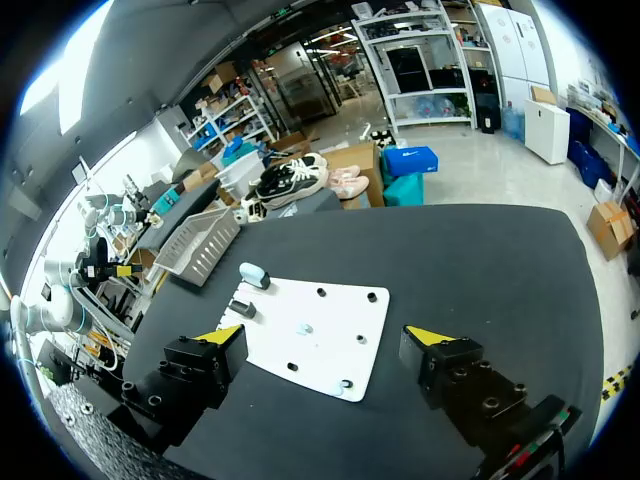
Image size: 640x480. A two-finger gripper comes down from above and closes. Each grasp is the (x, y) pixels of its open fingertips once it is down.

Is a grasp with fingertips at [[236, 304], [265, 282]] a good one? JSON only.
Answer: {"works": false, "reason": "finger_hits_object"}

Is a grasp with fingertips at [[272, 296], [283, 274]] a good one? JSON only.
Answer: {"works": false, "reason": "misses"}

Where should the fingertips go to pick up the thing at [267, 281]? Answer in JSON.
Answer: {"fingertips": [[251, 288], [264, 269]]}

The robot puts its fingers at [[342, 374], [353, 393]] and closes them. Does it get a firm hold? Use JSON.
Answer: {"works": true}

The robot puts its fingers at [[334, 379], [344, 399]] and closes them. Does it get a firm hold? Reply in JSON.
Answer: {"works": false, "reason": "misses"}

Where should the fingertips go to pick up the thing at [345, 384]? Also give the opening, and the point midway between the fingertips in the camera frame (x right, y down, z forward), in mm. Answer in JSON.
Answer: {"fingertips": [[346, 398], [350, 371]], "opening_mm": 35, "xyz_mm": [28, 159, 213]}

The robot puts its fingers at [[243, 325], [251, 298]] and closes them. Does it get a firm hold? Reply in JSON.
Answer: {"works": true}

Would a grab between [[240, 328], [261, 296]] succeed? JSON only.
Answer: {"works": true}

